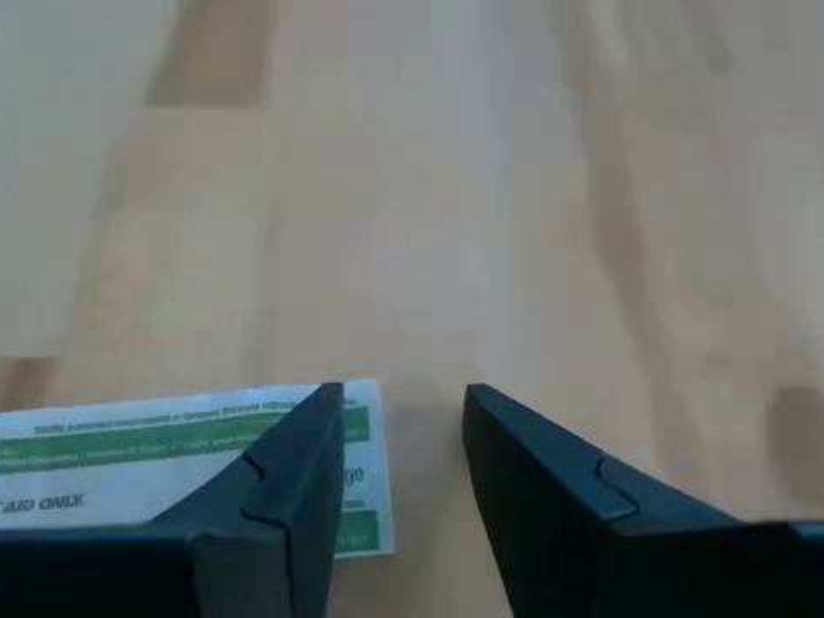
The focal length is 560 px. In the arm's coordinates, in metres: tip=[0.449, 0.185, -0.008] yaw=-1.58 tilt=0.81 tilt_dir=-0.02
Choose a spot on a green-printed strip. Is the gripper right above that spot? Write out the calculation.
Green-printed strip: pixel (151, 472)
Going straight down, the gripper lands at: (413, 406)
Gap right in the picture ≈ -0.047 m
Gap up in the picture ≈ -0.014 m
Picture right, in the arm's axes = (cos(yaw), sin(yaw)) = (cos(-1.58), sin(-1.58)) = (-0.009, -1.000)
Picture up, in the arm's axes = (-sin(yaw), cos(yaw)) = (1.000, -0.009)
Move = gap right × picture right + gap up × picture up = -0.047 × (-0.009, -1.000) + (-0.014) × (1.000, -0.009) = (-0.014, 0.047) m
Target = tip + move = (0.449, 0.185) + (-0.014, 0.047) = (0.435, 0.232) m
Distance to move = √((-0.014)² + 0.047²) = 0.049 m
Lined up (within 0.02 m)? 0.049 ≥ 0.02, so no
